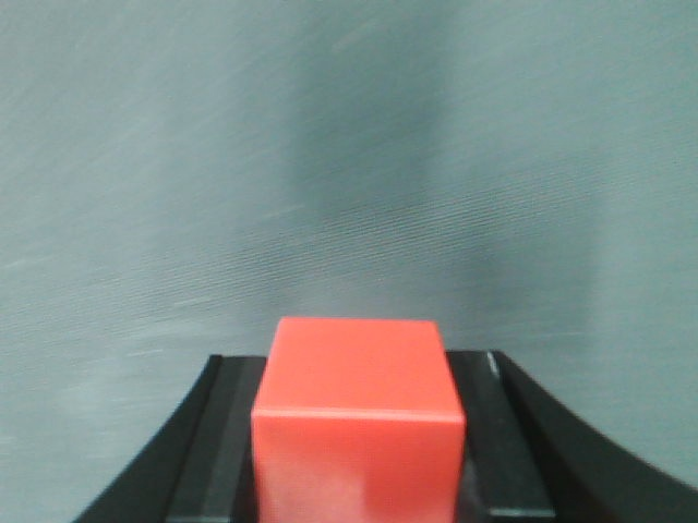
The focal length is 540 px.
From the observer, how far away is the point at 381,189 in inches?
7.61

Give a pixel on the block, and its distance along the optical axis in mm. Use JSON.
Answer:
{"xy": [357, 418], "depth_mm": 81}

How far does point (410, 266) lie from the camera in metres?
0.192

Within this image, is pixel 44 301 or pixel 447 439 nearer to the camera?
pixel 447 439

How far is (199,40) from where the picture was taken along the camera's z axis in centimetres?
20.0

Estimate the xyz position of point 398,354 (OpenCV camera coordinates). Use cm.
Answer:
(0.9, 2.0, 9.7)

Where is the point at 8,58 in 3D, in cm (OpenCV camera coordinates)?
(-13.2, -7.2, 21.0)

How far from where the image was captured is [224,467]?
0.078 m

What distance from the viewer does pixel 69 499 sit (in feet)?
0.689

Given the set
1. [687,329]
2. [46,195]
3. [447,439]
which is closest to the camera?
[447,439]

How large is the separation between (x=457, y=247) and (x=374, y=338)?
0.316 ft

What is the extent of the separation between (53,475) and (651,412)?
22.1cm

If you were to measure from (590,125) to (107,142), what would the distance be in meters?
0.175

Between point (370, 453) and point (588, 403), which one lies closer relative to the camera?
point (370, 453)

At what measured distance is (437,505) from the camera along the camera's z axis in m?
0.086

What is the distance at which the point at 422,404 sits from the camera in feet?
0.275

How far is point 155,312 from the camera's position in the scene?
204 mm

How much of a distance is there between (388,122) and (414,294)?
0.062 m
